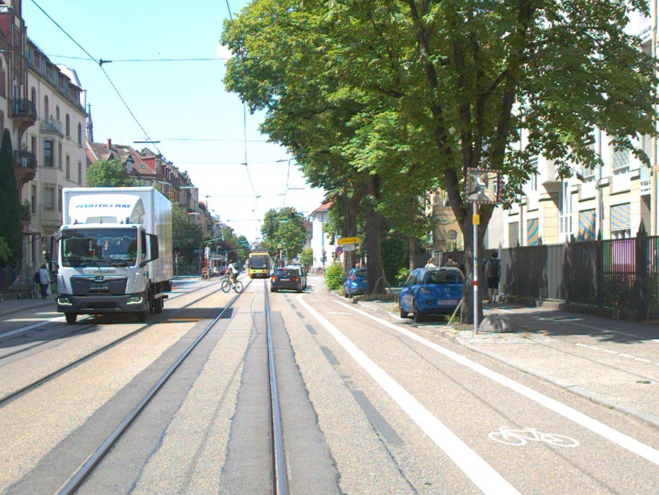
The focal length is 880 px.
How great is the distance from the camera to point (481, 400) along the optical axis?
10236 millimetres

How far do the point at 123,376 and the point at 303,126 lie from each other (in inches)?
1184

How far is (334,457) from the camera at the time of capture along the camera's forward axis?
22.1 ft

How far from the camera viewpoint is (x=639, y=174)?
35.7 m

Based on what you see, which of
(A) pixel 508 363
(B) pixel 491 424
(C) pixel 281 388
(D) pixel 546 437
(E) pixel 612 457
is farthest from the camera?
(A) pixel 508 363

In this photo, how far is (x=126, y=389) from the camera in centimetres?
1049

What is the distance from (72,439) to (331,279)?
2068 inches

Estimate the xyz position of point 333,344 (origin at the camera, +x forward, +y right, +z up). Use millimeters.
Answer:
(16618, 75, -1753)

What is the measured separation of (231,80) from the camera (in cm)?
3644

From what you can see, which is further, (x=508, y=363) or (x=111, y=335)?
(x=111, y=335)

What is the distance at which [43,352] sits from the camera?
1491cm

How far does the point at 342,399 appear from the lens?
9.84 m

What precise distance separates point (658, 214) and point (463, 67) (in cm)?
1400

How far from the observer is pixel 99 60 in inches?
724

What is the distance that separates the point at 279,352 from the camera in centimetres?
1482

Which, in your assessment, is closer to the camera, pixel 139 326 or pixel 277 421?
pixel 277 421

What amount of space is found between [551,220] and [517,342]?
3108cm

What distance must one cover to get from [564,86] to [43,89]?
5656 centimetres

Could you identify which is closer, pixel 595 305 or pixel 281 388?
pixel 281 388

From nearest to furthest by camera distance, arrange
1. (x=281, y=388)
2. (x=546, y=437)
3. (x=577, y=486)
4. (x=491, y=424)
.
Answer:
1. (x=577, y=486)
2. (x=546, y=437)
3. (x=491, y=424)
4. (x=281, y=388)

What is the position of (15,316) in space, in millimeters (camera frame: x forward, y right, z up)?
(26298, -9575, -2011)

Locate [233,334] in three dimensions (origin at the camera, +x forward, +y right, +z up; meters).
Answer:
(18.63, -2.05, -1.77)

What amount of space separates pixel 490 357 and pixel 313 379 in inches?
190
